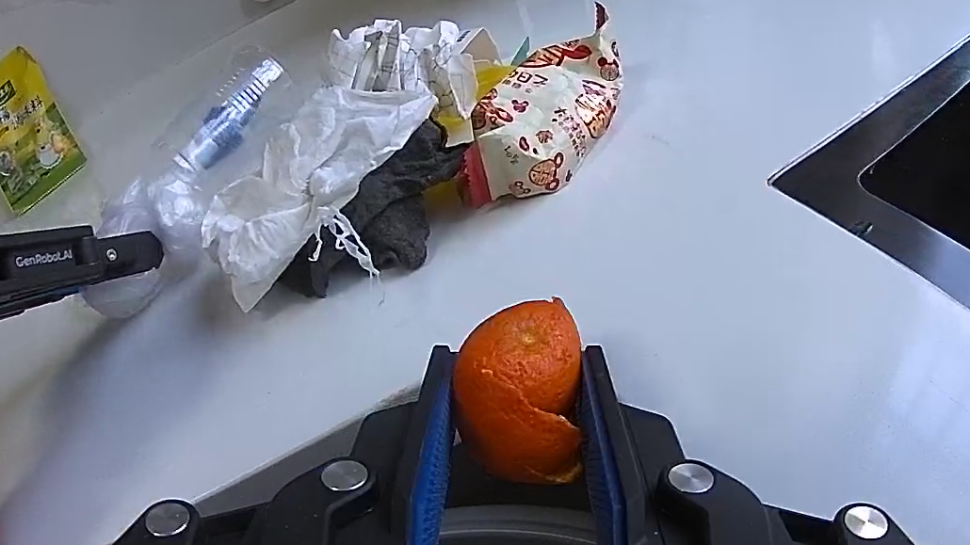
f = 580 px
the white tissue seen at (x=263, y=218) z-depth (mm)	198
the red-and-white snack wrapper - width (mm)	47
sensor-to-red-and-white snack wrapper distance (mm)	225
